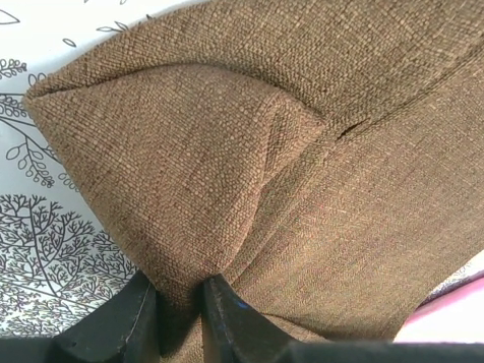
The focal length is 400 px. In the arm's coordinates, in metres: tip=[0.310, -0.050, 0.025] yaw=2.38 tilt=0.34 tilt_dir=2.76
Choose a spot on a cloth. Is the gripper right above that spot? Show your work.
Cloth: pixel (305, 138)
Where the gripper would land: (175, 253)
Offset right in the picture ≈ 0.042 m
Offset up in the picture ≈ 0.047 m
Picture right, in the arm's axes = (cos(yaw), sin(yaw)) = (cos(2.38), sin(2.38)) = (-0.724, 0.690)
Picture up, in the arm's axes = (-sin(yaw), cos(yaw)) = (-0.690, -0.724)
Move = offset right × picture right + offset up × picture up = 0.042 × (-0.724, 0.690) + 0.047 × (-0.690, -0.724) = (-0.063, -0.005) m
Goal = tip + move = (0.310, -0.050) + (-0.063, -0.005) = (0.247, -0.055) m
Distance to move = √((-0.063)² + (-0.005)²) = 0.063 m
Lined up (within 0.02 m)? 0.063 ≥ 0.02, so no
